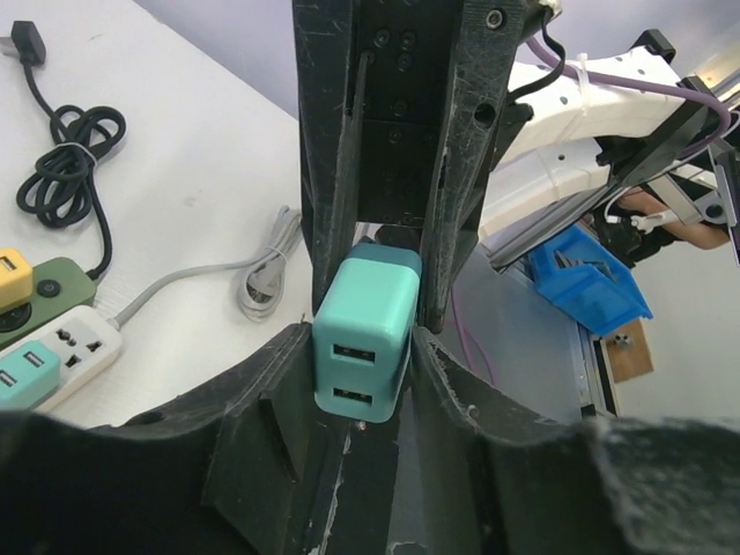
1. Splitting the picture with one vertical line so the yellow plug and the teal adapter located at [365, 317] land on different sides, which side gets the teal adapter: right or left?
right
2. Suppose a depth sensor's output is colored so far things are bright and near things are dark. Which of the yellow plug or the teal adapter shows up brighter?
the yellow plug
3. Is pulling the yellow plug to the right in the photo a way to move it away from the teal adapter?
no
